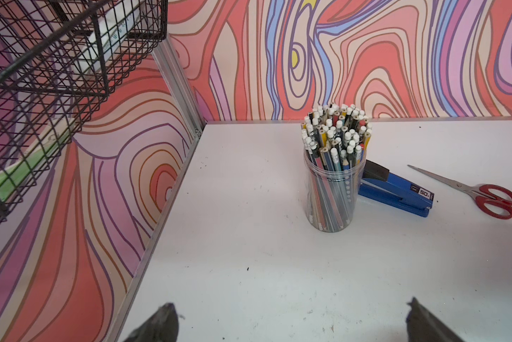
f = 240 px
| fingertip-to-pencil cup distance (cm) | 23.6 |
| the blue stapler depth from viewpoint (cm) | 41.1 |
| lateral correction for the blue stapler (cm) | right 16.7 |
